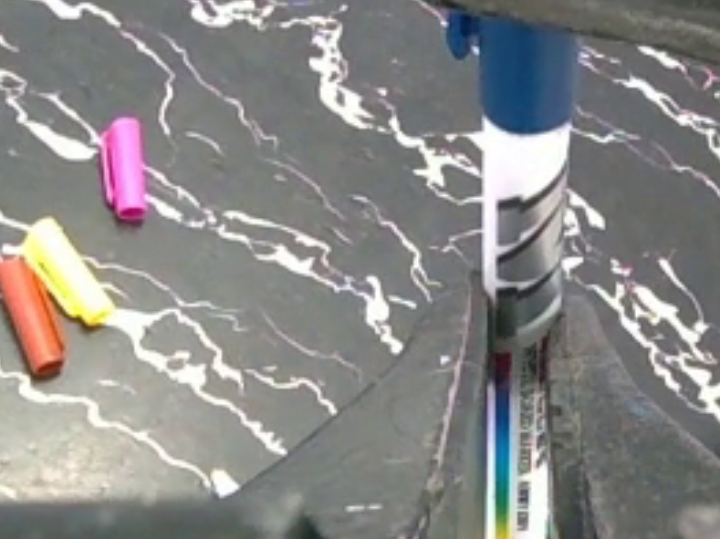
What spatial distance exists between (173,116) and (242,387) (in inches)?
4.90

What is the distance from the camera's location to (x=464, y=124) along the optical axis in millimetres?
515

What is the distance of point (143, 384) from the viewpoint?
0.401 m

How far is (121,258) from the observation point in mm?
423

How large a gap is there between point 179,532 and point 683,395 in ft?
1.530

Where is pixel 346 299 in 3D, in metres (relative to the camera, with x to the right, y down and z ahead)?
(-0.004, 0.012, 0.444)

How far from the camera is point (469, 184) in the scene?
1.631ft

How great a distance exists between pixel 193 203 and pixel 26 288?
0.077 metres

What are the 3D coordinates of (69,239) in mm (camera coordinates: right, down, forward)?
(-106, -12, 421)

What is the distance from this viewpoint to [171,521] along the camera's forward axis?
3.5cm

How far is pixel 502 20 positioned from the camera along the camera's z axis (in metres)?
0.098

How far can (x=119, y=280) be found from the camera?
418mm

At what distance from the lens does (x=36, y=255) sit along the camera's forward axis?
0.405 metres

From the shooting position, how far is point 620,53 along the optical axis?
0.582 metres

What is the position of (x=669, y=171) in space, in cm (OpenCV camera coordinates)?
(16.2, -5.1, 54.6)

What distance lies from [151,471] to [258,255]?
9.8 centimetres
